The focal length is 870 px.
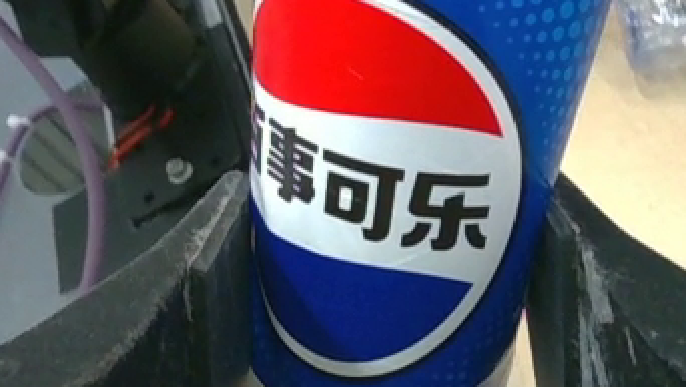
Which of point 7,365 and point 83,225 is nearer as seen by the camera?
point 7,365

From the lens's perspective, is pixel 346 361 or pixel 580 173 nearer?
pixel 346 361

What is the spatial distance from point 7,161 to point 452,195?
47.6 centimetres

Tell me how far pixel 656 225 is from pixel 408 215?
0.27 m

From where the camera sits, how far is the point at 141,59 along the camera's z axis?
46.5cm

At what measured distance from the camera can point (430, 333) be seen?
0.390 feet

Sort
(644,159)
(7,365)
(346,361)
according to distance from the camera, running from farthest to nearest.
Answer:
(644,159) → (346,361) → (7,365)

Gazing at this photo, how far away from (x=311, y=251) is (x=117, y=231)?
355 mm

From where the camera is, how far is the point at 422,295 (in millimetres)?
116

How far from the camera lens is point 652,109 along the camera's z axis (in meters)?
0.38

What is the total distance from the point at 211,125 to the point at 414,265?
14.43 inches

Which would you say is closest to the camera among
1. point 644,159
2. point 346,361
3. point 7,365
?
point 7,365

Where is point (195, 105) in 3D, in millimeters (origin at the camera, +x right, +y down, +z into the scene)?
(-81, -49, 482)

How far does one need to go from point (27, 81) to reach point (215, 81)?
16.8 cm

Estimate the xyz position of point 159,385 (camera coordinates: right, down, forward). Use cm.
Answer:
(-1.7, 1.8, 8.5)

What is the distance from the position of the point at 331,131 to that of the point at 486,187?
0.067ft

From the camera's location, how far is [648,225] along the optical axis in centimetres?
35.3

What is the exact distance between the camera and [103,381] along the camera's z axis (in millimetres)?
71

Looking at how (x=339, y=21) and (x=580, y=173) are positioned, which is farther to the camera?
(x=580, y=173)

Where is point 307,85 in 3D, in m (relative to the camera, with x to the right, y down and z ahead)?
(-0.004, -0.013, 0.107)

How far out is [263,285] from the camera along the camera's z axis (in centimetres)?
12.8

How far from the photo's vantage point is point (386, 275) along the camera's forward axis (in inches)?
4.52

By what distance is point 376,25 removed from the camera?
0.325 feet
